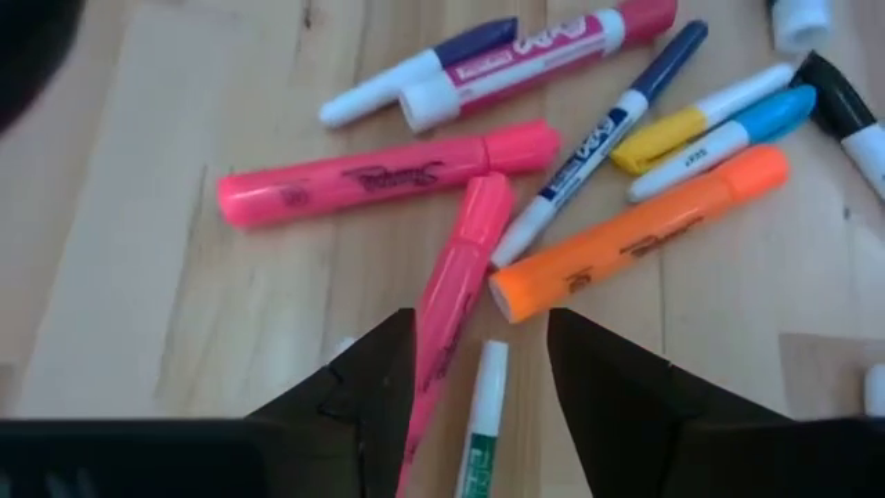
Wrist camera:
Query: Sliding a ruler held flat across the picture from its bottom edge upward, which of the orange marker located at (530, 285) or the pink marker located at (512, 68) does the ruler reach first?
Result: the orange marker
Query: If detections are sorted by top-left-origin y in ascending order, which comes first, the orange marker located at (530, 285) or the pink marker located at (512, 68)?
Result: the pink marker
